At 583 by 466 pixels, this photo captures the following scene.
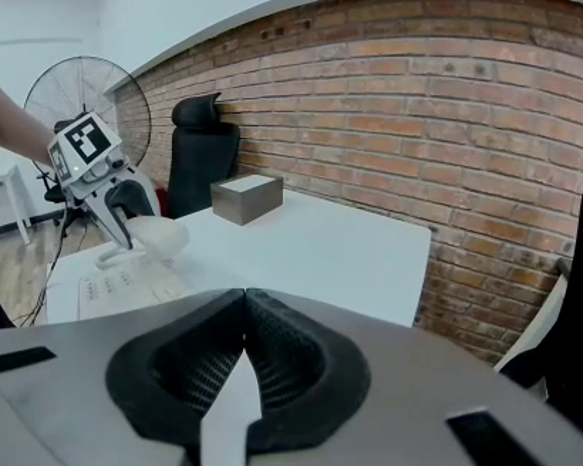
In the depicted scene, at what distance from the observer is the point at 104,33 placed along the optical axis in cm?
110.6

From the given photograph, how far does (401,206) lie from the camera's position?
0.69 meters

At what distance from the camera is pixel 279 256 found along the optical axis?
0.49 m

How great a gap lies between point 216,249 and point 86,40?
318.2cm

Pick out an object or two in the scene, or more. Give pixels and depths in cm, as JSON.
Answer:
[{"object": "handset", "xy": [161, 237], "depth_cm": 23.6}]

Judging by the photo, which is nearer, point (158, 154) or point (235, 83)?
point (235, 83)

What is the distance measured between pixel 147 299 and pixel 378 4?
925 millimetres

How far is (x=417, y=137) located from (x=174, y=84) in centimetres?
140.0

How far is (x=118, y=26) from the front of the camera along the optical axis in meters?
0.93

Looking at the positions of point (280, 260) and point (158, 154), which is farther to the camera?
point (158, 154)

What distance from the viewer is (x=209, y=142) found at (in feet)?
2.89

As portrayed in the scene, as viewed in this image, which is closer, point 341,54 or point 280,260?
point 280,260

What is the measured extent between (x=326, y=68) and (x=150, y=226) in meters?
0.73

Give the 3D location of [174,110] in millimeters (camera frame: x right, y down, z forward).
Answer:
(-604, -637, 889)

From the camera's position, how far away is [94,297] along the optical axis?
24.4cm

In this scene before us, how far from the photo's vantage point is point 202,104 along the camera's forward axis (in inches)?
30.35

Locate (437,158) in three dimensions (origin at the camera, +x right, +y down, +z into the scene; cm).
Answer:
(43.8, -19.6, 57.3)

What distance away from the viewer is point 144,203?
299mm
